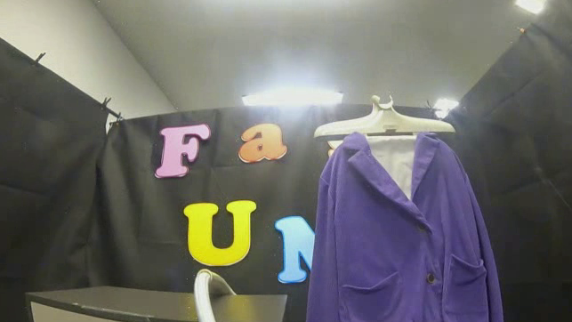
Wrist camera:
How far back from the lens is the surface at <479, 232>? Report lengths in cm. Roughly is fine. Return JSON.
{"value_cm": 53}
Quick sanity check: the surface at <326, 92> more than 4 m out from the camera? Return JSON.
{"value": false}
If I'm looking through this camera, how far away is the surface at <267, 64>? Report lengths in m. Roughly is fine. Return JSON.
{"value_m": 2.87}
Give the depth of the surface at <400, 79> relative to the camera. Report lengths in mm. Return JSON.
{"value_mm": 3051}
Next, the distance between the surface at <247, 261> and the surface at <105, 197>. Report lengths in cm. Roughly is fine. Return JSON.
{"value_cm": 76}
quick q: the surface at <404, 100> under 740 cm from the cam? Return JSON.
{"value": true}
